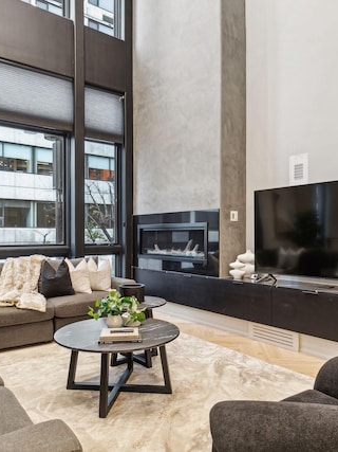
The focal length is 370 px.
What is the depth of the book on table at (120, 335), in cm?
242.0
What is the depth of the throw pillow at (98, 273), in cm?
439.5
